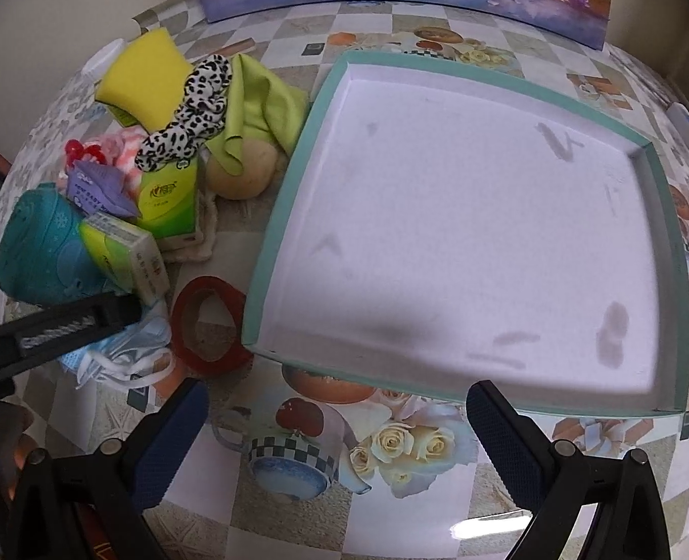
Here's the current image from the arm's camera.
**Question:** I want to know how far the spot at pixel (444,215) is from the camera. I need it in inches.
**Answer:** 7.0in

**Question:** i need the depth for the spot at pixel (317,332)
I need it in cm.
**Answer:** 16.6cm

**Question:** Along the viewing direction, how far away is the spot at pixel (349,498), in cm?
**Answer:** 13.9cm

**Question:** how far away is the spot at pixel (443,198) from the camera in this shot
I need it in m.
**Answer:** 0.182m

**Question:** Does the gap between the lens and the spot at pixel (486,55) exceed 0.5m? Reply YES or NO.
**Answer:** NO

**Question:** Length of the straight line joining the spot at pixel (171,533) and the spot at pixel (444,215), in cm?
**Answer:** 28.1cm

